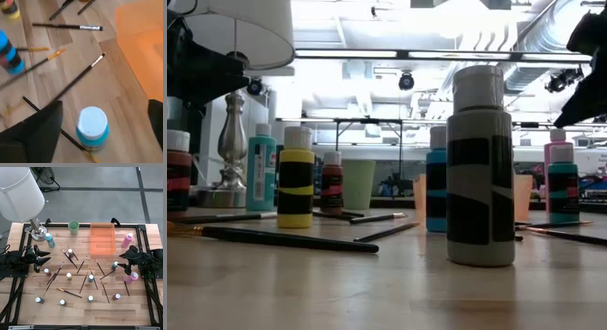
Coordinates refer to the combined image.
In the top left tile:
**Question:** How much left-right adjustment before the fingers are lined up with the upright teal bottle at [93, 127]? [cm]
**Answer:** left 1.1 cm

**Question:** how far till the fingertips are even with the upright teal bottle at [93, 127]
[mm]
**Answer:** ~19 mm

